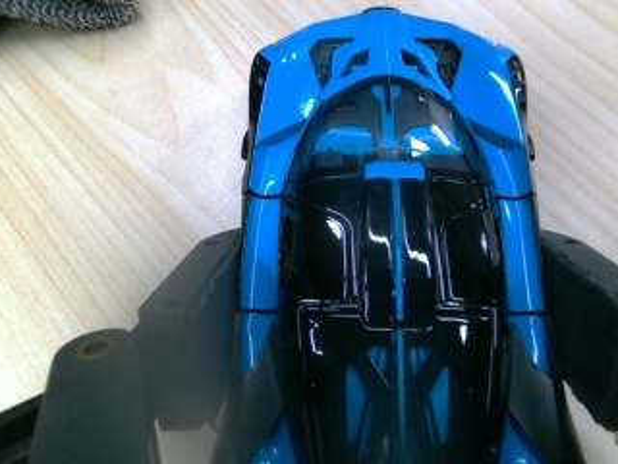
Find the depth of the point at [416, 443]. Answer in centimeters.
6.9 centimeters

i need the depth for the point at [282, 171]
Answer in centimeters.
8.5 centimeters

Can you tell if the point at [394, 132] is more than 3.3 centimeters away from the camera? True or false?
true

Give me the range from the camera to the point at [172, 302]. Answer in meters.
0.067 meters

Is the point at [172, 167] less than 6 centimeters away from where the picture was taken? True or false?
false

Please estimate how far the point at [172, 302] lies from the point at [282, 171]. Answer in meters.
0.033 meters

